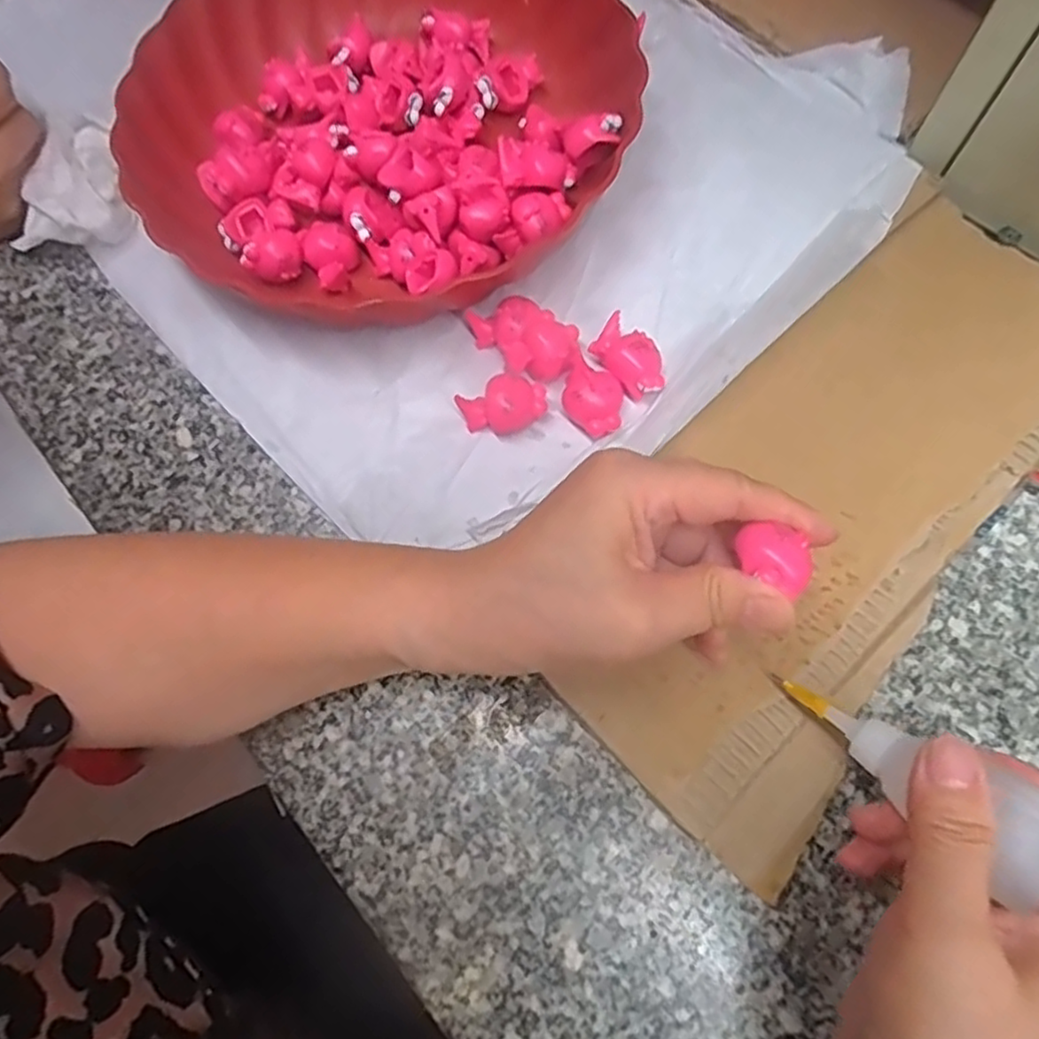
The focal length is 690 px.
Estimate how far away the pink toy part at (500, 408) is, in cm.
30.4
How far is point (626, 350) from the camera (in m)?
0.29
